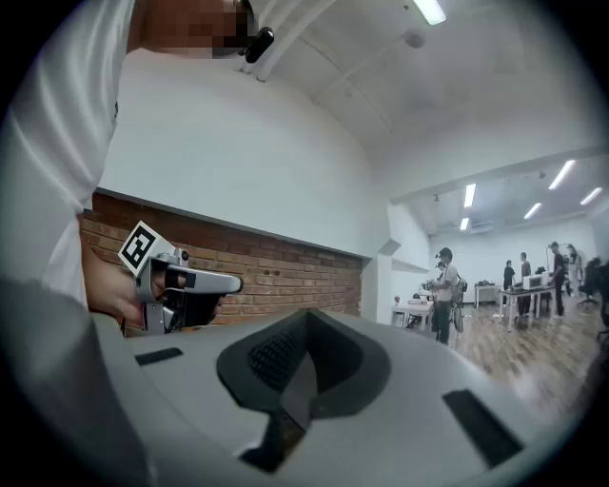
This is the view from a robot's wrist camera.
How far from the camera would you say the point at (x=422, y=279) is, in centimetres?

Around 350.7 centimetres.

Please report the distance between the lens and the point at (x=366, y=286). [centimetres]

Around 144.1 centimetres.

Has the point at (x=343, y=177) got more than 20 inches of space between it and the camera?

Yes.

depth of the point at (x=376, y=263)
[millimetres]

Around 1419 millimetres.

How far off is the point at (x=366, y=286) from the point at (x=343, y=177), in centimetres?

Around 116.5 centimetres.

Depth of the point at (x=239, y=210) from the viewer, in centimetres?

Around 68.6 centimetres.

